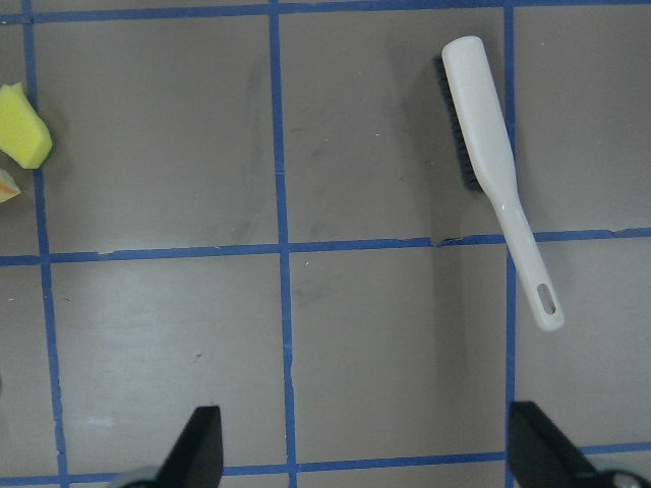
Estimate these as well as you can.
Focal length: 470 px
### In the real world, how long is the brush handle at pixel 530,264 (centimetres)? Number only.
12.1

